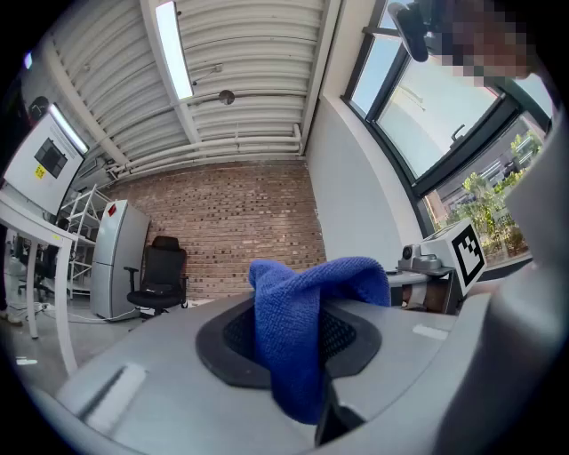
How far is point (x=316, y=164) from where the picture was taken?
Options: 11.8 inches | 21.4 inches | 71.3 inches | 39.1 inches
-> 71.3 inches
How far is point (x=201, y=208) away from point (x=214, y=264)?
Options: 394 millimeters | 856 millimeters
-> 856 millimeters
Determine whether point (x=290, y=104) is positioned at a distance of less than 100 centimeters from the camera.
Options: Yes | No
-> No
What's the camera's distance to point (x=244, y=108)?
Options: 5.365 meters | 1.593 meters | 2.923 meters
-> 1.593 meters
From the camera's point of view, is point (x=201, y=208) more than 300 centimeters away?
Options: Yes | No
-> No
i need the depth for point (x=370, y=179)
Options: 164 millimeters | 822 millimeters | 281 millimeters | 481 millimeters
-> 822 millimeters
